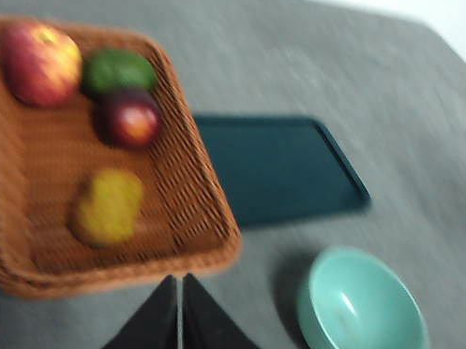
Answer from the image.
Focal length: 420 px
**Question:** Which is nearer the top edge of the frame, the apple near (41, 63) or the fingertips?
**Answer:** The apple near (41, 63).

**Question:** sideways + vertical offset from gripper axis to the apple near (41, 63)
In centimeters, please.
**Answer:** 12.5 centimetres to the left; 4.0 centimetres up.

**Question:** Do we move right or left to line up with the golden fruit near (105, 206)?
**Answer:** Left.

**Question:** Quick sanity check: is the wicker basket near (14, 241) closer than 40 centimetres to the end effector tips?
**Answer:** Yes.

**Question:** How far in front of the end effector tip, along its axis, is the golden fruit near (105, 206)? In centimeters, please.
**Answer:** 20.2 centimetres.

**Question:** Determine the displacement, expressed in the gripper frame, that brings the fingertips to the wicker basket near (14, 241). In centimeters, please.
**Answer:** 12.1 centimetres to the left; 7.6 centimetres down; 17.0 centimetres forward.

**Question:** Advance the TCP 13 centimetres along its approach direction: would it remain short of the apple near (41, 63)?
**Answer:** Yes.

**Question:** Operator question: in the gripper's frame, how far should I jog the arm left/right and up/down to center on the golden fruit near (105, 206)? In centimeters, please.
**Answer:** 6.0 centimetres to the left; 6.2 centimetres down.

